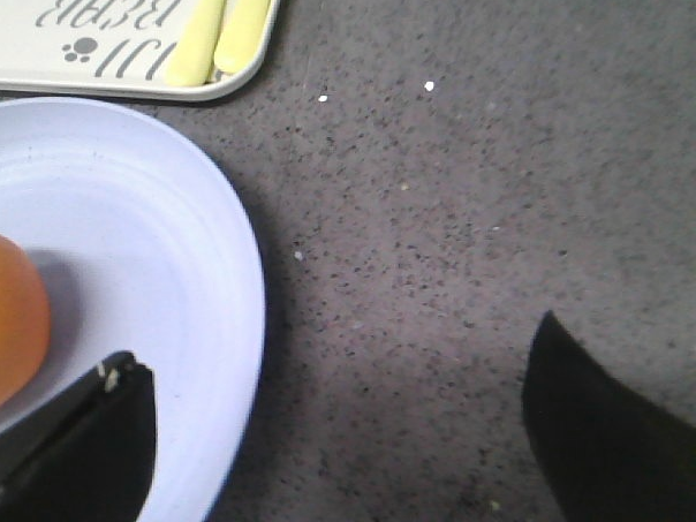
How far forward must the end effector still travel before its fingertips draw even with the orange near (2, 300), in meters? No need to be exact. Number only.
0.08

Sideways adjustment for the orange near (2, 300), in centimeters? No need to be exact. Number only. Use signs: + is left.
11

